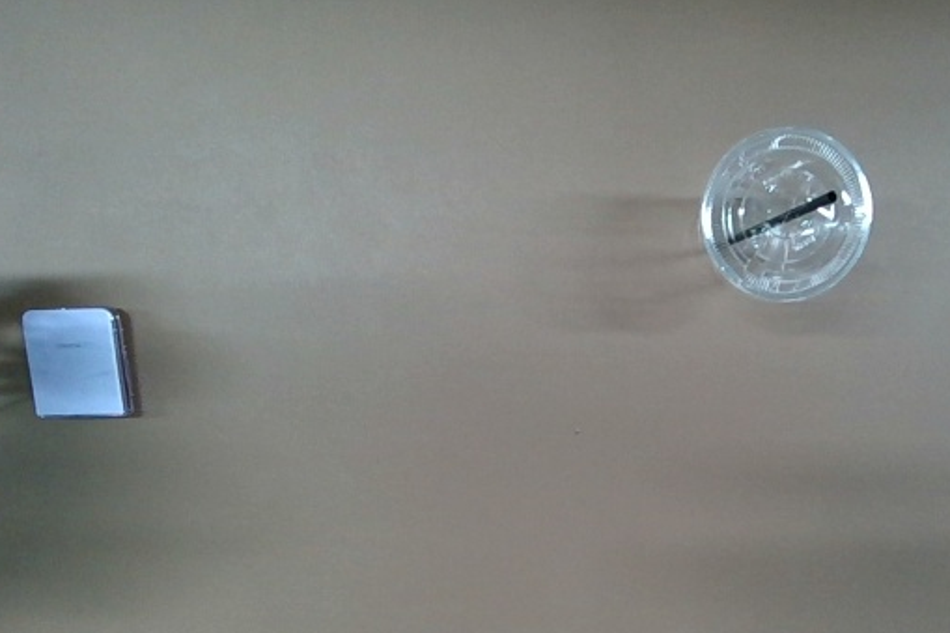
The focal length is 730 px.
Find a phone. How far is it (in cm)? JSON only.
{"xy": [79, 368], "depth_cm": 56.3}
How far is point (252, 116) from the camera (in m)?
0.548
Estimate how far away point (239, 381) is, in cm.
58.0
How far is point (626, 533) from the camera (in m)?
0.591
